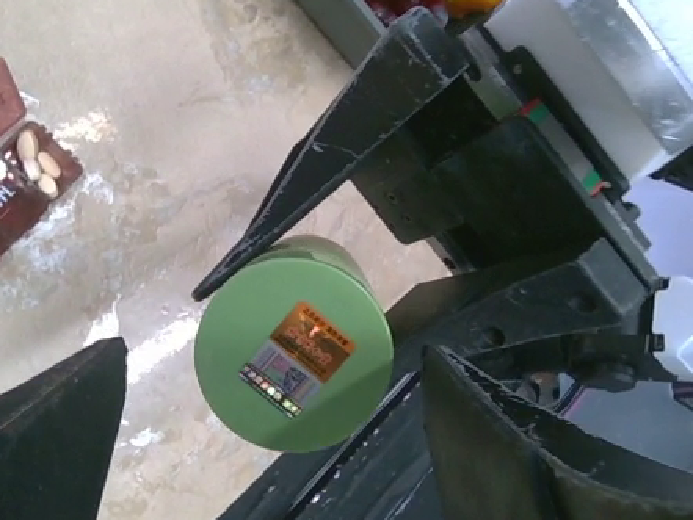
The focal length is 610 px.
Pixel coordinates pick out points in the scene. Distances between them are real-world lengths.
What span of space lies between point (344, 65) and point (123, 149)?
20.8 cm

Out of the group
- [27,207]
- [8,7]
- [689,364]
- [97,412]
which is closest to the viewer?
[97,412]

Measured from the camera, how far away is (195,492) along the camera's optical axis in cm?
37.1

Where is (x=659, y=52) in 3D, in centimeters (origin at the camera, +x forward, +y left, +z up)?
(11.2, -5.6, 3.7)

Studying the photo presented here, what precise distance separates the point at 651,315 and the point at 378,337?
0.367m

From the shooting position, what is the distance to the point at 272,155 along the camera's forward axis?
0.436 meters

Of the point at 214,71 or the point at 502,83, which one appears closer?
the point at 502,83

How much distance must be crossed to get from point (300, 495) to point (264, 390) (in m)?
0.280

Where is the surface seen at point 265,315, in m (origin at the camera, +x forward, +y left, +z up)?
(0.168, 0.023, -0.015)

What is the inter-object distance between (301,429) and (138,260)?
222mm

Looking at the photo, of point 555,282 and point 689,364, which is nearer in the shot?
point 555,282

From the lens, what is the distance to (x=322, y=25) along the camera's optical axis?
0.467 m

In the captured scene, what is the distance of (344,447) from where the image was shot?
459 millimetres

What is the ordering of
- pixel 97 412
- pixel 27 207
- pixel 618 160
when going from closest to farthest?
1. pixel 97 412
2. pixel 618 160
3. pixel 27 207

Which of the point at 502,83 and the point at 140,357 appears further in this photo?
the point at 140,357

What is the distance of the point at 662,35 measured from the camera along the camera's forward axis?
4.37 inches

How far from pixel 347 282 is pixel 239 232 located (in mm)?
257

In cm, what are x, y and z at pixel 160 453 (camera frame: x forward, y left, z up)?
(35.9, 11.1, -11.6)

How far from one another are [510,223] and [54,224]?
25.4cm

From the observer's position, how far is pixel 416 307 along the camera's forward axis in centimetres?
22.0

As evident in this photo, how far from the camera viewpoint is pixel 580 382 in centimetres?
51.1

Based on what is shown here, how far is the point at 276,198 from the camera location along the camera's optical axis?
0.194 meters

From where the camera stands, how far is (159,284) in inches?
14.52
